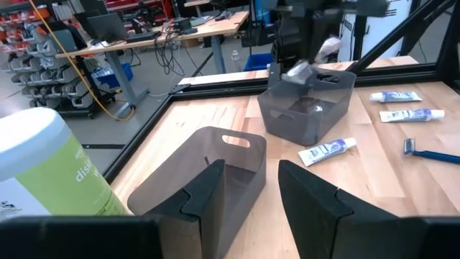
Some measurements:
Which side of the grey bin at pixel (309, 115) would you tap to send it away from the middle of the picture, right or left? left
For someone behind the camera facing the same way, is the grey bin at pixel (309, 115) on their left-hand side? no
